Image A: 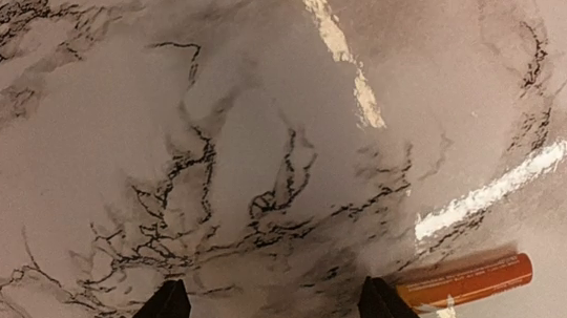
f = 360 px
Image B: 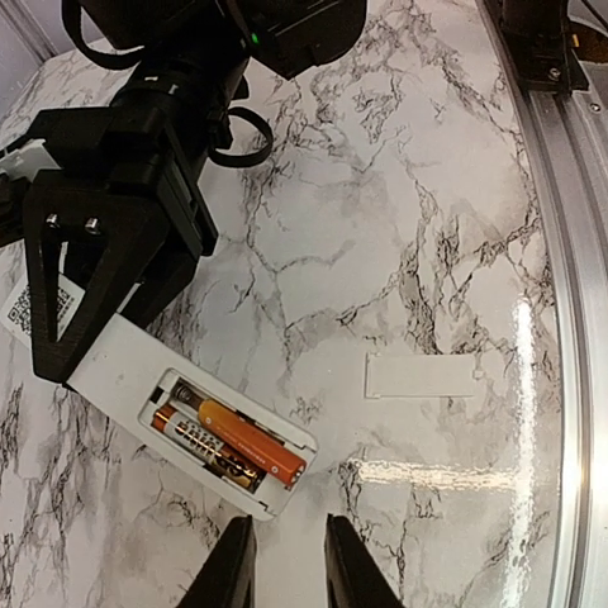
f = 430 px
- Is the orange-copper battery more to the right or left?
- Left
